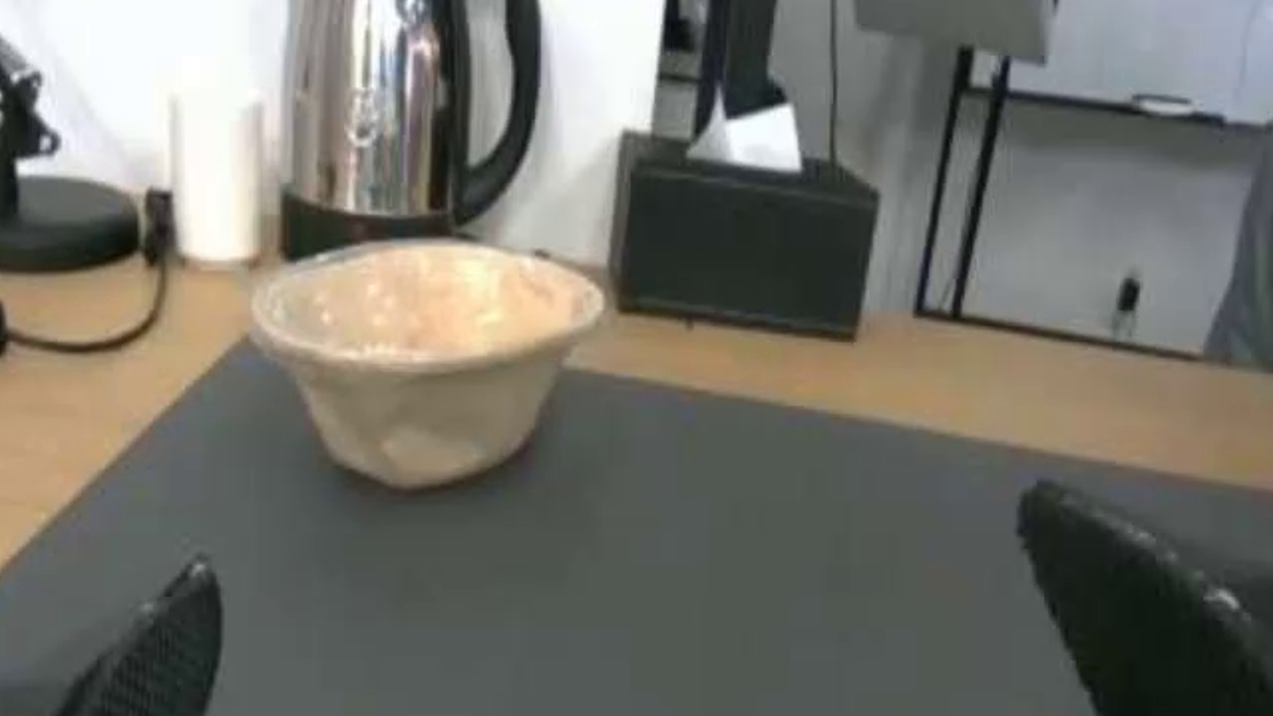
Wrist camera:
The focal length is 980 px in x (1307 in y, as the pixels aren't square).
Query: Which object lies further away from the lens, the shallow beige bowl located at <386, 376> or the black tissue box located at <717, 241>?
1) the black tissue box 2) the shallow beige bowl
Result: 1)
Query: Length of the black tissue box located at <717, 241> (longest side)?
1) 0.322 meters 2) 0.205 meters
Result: 2)
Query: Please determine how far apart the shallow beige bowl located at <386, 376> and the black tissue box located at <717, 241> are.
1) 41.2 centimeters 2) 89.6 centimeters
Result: 1)
